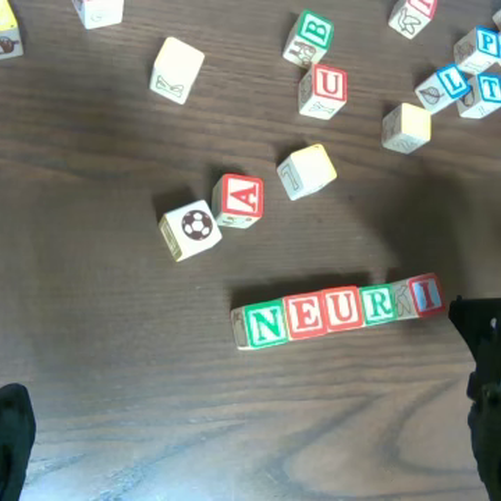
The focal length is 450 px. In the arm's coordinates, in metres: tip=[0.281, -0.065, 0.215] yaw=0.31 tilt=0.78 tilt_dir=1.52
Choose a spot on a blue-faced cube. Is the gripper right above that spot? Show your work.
Blue-faced cube: at (484, 99)
Going straight down, the gripper lands at: (133, 383)
Gap right in the image ≈ 0.301 m
Gap up in the image ≈ 0.260 m
Image right, in the arm's axes = (cos(yaw), sin(yaw)) = (cos(0.31), sin(0.31)) = (0.952, 0.305)
Image up, in the arm's axes = (-sin(yaw), cos(yaw)) = (-0.305, 0.952)
Move = gap right * image right + gap up * image up = 0.301 * (0.952, 0.305) + 0.260 * (-0.305, 0.952) = (0.207, 0.339) m
Target = tip + move = (0.281, -0.065) + (0.207, 0.339) = (0.488, 0.274) m
Length of the move = sqrt(0.207^2 + 0.339^2) = 0.397 m
Lined up (within 0.02 m)? 0.397 >= 0.02, so no
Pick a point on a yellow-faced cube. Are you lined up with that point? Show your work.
Yellow-faced cube: at (407, 120)
Going straight down, the gripper lands at: (133, 383)
Gap right in the image ≈ 0.207 m
Gap up in the image ≈ 0.218 m
Image right, in the arm's axes = (cos(yaw), sin(yaw)) = (cos(0.31), sin(0.31)) = (0.952, 0.305)
Image up, in the arm's axes = (-sin(yaw), cos(yaw)) = (-0.305, 0.952)
Move = gap right * image right + gap up * image up = 0.207 * (0.952, 0.305) + 0.218 * (-0.305, 0.952) = (0.131, 0.271) m
Target = tip + move = (0.281, -0.065) + (0.131, 0.271) = (0.412, 0.206) m
Length of the move = sqrt(0.131^2 + 0.271^2) = 0.301 m
Lined up (within 0.02 m)? 0.301 >= 0.02, so no
